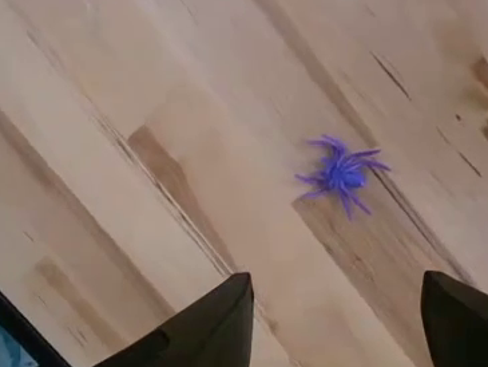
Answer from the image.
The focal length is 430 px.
The TCP, moving up or down in the tool frame to center on the tiny spiky purple plastic spider, needs to go 0.9 cm up.
The gripper's remaining advance to be level with the tiny spiky purple plastic spider is 6.6 cm.
